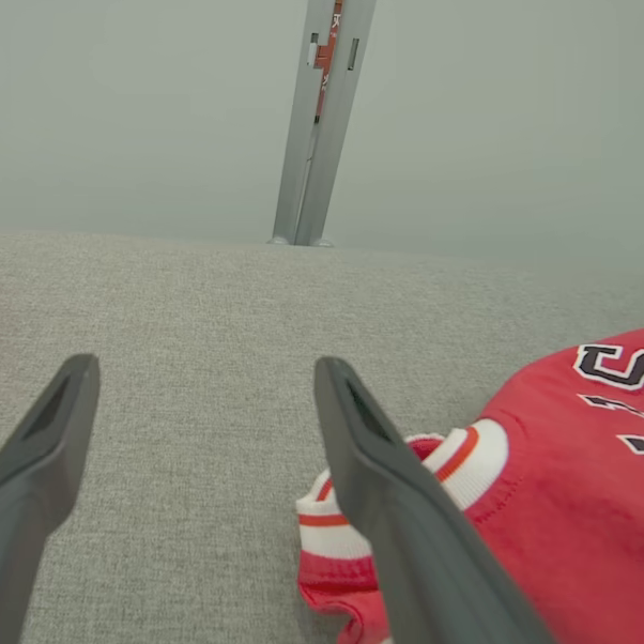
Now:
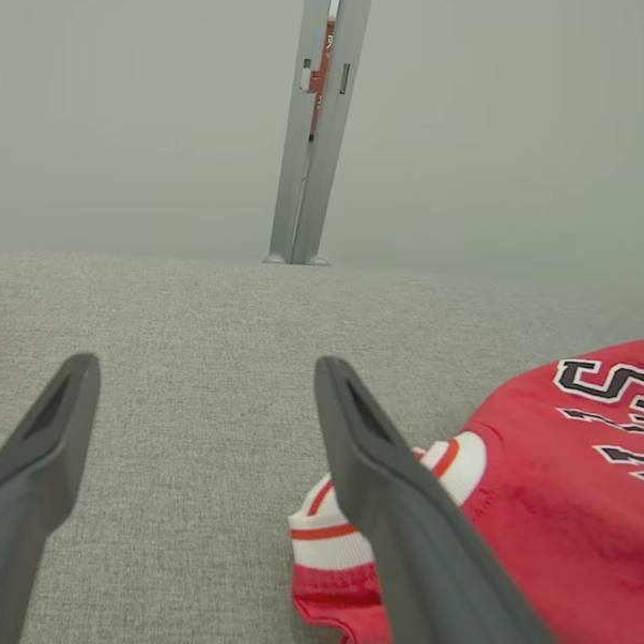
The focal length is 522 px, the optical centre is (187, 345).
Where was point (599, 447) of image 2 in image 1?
[623, 437]
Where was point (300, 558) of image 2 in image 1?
[307, 546]
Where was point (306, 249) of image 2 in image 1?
[311, 231]
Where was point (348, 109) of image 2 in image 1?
[356, 86]
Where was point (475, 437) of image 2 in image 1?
[494, 424]
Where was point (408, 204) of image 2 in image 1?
[415, 186]
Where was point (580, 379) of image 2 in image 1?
[601, 364]
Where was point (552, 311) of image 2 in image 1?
[566, 296]
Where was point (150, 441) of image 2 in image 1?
[150, 426]
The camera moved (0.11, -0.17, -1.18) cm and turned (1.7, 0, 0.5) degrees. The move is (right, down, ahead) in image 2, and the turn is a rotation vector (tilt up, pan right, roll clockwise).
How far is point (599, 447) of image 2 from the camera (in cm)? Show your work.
Match in image 1: (623, 437)
Lens distortion: too large to triangulate
Estimated depth ≈ 20.7 cm
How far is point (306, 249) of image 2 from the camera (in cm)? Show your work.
Match in image 1: (311, 231)
Lens distortion: small
Without the rotation = (311, 231) rotated by (-1.7, 0, -0.5) degrees = (309, 246)
Disparity in x = 309 − 306 = 3 px, too small to triangulate
Estimated depth ≈ 76.6 cm
